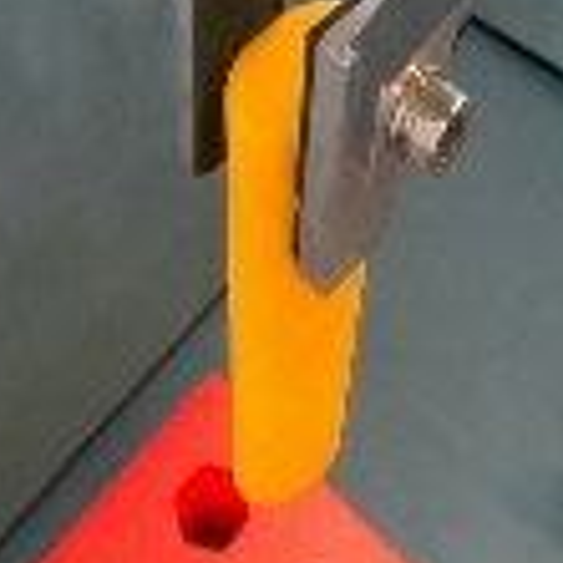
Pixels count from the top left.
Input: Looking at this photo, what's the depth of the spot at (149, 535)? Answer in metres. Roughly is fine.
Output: 0.36 metres
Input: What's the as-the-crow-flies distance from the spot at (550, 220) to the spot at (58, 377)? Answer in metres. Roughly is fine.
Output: 0.33 metres
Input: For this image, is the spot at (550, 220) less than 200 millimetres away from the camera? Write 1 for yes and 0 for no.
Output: 0
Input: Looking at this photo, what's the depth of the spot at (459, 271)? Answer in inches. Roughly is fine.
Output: 20 inches
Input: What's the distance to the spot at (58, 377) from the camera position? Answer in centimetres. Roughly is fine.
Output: 42 centimetres
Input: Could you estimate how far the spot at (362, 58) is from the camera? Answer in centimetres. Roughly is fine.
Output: 11 centimetres
